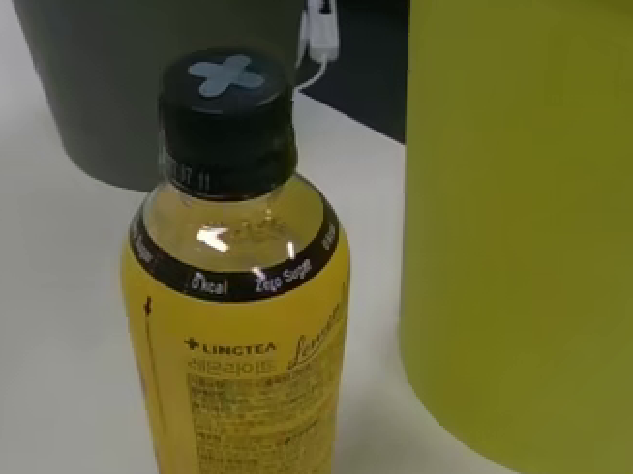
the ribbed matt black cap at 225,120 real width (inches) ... 1.2
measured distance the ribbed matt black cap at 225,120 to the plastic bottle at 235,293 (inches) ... 1.6
